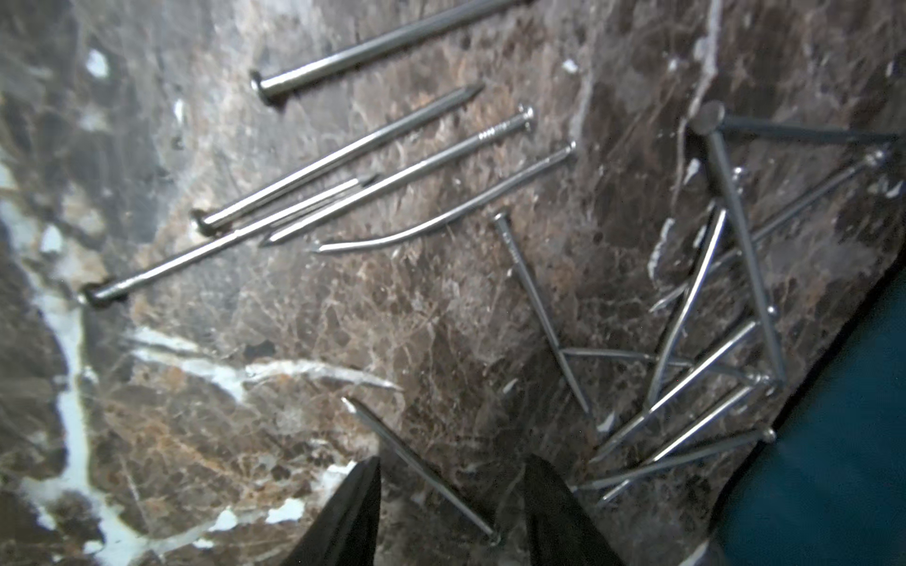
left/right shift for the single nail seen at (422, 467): 1.0 centimetres left
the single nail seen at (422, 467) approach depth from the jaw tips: 0.8 centimetres
